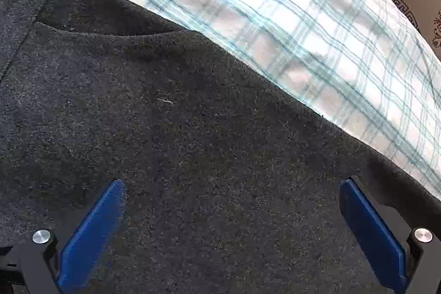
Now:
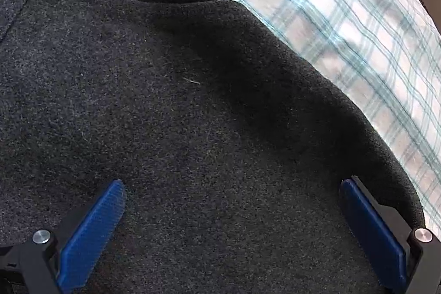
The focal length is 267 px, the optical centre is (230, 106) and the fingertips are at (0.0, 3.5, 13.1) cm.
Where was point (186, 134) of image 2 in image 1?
[161, 148]
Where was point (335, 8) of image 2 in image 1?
[299, 22]
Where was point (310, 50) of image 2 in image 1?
[275, 66]
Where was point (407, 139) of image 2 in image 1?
[386, 141]
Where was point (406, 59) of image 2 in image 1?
[379, 63]
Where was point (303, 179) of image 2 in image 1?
[277, 184]
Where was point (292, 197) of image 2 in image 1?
[267, 201]
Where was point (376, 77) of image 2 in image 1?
[345, 84]
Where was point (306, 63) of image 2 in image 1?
[270, 80]
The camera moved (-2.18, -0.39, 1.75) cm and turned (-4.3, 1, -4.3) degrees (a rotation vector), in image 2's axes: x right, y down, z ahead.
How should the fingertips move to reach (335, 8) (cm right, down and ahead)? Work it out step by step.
In image 1: (299, 22)
Lens distortion: too large to triangulate
Depth ~ 17.9 cm
Right of the camera ~ 7.8 cm
Down from the camera ~ -7.3 cm
Offset = (right, down, depth) - fingertips = (7.8, -7.3, 17.9) - (0.0, 3.5, 13.1) = (7.8, -10.8, 4.8) cm
Between the fingers? no
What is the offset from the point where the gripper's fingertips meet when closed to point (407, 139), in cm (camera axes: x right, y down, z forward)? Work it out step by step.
In image 1: (386, 141)
Lens distortion: too large to triangulate
Depth ~ 19.0 cm
Right of the camera ~ 15.2 cm
Down from the camera ~ 2.8 cm
Offset = (right, down, depth) - fingertips = (15.2, 2.8, 19.0) - (0.0, 3.5, 13.1) = (15.2, -0.7, 5.9) cm
Between the fingers? no
